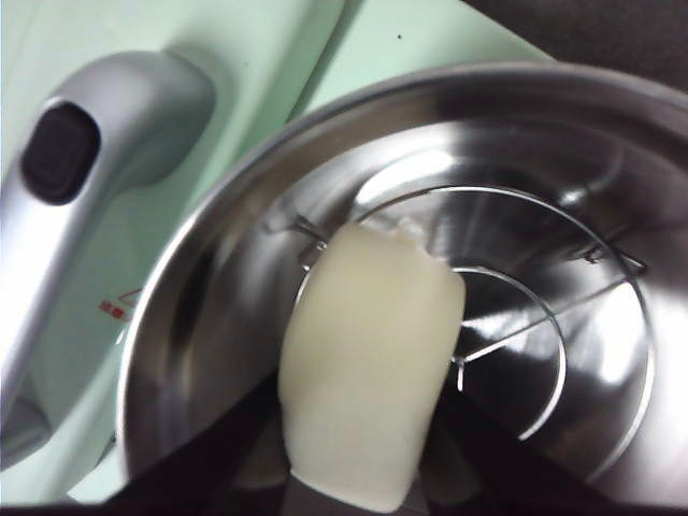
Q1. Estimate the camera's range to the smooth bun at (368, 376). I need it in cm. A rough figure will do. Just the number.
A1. 9

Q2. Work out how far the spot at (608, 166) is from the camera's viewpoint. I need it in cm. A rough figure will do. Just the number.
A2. 12

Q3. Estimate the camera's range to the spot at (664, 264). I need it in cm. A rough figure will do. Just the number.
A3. 14

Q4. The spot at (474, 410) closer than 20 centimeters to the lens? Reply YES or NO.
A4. YES

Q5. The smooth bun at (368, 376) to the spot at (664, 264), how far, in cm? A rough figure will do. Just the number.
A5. 10

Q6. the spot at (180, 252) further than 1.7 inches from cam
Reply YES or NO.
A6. YES

